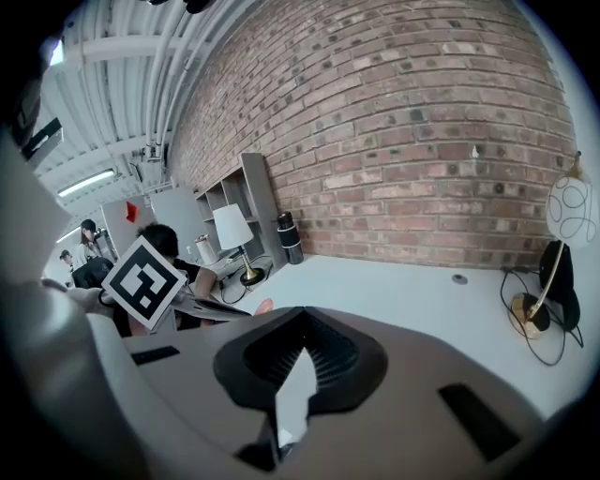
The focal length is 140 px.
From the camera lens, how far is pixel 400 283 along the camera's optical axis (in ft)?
1.340

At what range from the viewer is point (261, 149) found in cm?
67.3

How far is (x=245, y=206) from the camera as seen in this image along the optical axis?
872mm

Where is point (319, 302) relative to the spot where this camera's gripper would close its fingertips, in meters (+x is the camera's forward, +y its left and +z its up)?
(0.331, -0.062, -0.154)

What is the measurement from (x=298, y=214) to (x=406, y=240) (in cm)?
49.3

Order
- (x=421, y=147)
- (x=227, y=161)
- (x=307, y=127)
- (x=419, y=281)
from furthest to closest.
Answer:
(x=227, y=161)
(x=307, y=127)
(x=419, y=281)
(x=421, y=147)

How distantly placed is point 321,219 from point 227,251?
1004mm

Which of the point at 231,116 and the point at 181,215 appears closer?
the point at 231,116

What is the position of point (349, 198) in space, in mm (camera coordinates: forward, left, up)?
(527, -183, 158)

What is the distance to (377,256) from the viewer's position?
549mm

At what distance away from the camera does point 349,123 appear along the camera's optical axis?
40.3cm

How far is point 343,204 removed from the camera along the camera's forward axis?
0.551 m

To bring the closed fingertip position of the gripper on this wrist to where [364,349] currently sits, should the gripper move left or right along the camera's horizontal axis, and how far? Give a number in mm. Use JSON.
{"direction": "right", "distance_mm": 35}

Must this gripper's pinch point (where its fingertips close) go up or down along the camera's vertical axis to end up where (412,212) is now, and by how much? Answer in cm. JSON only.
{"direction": "up", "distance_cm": 14.3}

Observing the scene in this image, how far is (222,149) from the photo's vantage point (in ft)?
2.849

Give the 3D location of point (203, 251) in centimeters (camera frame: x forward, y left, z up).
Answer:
(96.6, 76.0, -10.1)

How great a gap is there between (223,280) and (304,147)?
31.59 inches

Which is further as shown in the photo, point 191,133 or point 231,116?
point 191,133

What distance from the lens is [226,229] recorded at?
22.13 inches

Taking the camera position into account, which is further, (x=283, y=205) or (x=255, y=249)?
(x=255, y=249)

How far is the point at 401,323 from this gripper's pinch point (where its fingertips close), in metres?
0.352

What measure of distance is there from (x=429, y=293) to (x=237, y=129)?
1.210 metres

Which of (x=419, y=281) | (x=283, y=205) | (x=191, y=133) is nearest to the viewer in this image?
(x=419, y=281)

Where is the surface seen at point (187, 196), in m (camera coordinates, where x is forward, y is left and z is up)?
(1.295, 1.286, 0.473)

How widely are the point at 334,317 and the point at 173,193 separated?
6.084ft

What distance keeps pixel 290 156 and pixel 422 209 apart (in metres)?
0.574

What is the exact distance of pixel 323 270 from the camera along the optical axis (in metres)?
0.603
